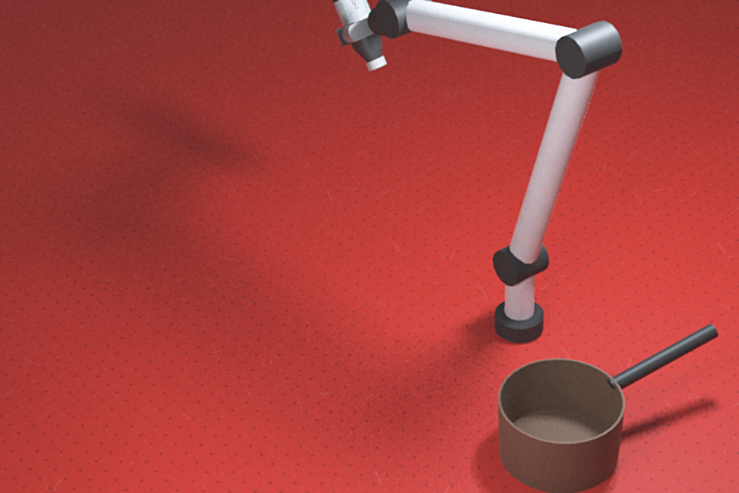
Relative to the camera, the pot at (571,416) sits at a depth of two hundred two centimetres.
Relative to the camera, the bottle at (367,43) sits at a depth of two hundred twenty-three centimetres.
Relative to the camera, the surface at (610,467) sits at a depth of one hundred ninety-two centimetres.
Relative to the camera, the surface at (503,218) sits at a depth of two hundred forty-three centimetres.
